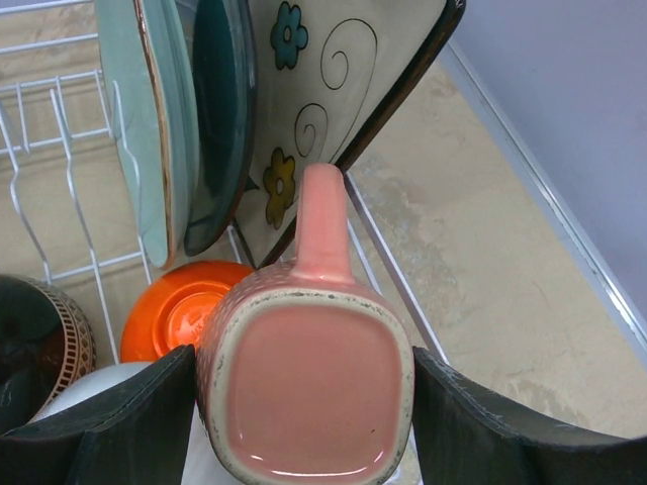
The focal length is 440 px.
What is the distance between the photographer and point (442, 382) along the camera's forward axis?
4.18 inches

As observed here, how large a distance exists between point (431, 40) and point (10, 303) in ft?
0.769

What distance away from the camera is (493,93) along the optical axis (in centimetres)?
48.0

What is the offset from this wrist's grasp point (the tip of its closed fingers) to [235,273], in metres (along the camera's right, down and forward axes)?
(-0.047, -0.019, 0.117)

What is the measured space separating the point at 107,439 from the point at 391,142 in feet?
1.187

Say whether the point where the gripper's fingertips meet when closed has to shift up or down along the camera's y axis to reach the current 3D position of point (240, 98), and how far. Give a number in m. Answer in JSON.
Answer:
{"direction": "up", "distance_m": 0.097}

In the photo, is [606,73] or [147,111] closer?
[147,111]

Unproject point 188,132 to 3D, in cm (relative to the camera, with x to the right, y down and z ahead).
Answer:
(-5.9, -4.8, 18.9)

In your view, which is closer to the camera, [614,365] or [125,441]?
[125,441]

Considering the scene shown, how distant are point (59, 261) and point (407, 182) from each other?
280 mm

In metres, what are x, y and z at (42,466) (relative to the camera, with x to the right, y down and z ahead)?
(-0.034, 0.027, 0.051)

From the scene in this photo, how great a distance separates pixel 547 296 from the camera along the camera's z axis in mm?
356

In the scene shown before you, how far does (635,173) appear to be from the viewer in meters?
0.368

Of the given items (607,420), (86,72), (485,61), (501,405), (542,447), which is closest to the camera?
(542,447)

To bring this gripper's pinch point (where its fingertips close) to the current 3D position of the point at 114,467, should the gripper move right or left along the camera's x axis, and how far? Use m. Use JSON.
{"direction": "left", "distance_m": 0.028}

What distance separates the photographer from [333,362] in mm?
105

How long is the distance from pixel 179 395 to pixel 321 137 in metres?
0.153

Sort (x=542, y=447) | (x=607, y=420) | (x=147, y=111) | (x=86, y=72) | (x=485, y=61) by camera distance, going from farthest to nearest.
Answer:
(x=485, y=61) → (x=86, y=72) → (x=607, y=420) → (x=147, y=111) → (x=542, y=447)

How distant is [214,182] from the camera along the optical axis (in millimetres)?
222

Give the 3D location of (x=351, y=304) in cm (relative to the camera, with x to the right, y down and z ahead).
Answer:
(0.7, 1.5, 10.6)

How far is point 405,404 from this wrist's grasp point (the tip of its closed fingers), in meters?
0.046

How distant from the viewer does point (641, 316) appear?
15.11 inches

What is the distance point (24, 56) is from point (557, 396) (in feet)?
1.702

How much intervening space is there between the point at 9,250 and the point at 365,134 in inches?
10.84

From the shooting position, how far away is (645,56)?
336 millimetres

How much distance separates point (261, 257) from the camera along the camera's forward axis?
11.20 inches

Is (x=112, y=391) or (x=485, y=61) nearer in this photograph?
(x=112, y=391)
